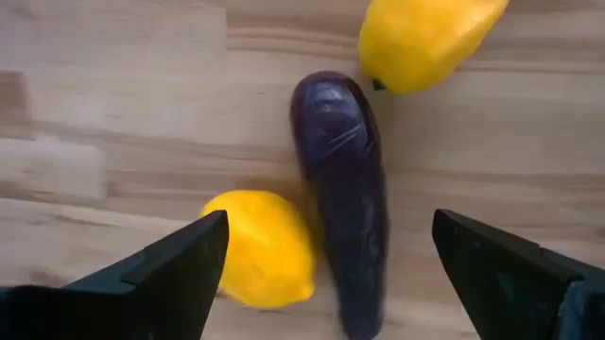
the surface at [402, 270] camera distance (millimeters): 184
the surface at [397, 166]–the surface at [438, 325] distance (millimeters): 105
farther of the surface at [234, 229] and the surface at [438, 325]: surface at [438, 325]
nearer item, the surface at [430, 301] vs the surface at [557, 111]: surface at [557, 111]
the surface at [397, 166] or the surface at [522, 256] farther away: surface at [397, 166]
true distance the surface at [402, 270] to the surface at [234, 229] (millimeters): 103
